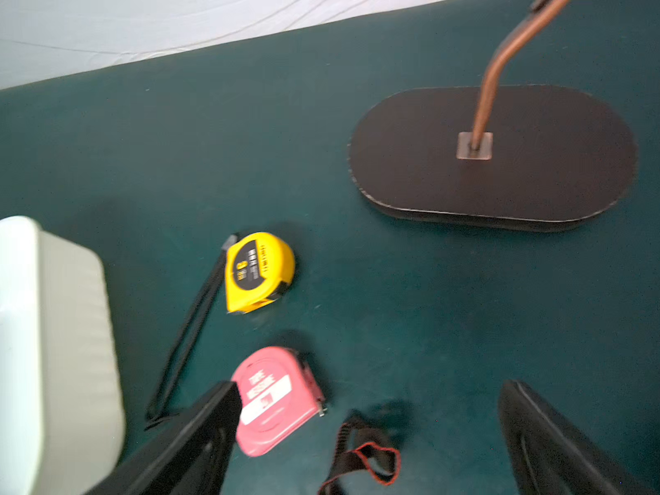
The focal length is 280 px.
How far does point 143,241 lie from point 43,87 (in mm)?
432

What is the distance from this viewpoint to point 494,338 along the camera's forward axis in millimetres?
188

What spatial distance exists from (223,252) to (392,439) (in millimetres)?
213

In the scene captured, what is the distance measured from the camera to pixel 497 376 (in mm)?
180

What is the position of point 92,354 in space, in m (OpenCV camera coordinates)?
(-0.204, 0.086, 0.267)

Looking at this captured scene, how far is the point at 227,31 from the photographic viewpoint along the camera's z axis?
0.418 metres

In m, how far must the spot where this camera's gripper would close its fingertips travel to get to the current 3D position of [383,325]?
0.125

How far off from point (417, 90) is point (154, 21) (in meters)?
0.405

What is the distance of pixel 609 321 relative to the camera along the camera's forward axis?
0.170m

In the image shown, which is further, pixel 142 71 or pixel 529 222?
pixel 142 71

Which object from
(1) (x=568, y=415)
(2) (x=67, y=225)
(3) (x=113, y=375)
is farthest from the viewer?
(2) (x=67, y=225)

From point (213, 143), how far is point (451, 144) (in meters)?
0.275

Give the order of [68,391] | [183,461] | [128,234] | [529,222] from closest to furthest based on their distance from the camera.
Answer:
[183,461], [529,222], [68,391], [128,234]

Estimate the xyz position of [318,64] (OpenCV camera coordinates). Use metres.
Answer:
(-0.013, -0.215, 0.348)

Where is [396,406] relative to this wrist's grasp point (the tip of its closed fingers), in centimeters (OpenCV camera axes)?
(3.3, 5.6, 10.0)

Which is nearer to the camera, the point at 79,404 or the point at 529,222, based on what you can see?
the point at 529,222

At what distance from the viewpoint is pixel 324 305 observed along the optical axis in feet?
0.778

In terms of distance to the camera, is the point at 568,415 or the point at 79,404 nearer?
the point at 568,415

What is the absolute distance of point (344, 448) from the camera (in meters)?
0.190

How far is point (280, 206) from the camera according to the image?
0.944 ft

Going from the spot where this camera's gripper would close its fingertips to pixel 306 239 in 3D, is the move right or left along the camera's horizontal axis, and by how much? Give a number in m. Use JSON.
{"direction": "left", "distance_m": 0.035}

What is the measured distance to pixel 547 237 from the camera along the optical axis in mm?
199

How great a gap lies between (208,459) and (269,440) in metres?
0.121

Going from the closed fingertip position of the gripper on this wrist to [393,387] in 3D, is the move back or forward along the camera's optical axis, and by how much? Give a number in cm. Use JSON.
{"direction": "forward", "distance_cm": 10.5}

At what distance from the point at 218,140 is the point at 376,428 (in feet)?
1.081

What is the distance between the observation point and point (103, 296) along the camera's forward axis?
0.307 metres

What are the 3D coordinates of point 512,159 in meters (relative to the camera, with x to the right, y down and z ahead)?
(0.151, -0.067, 0.211)
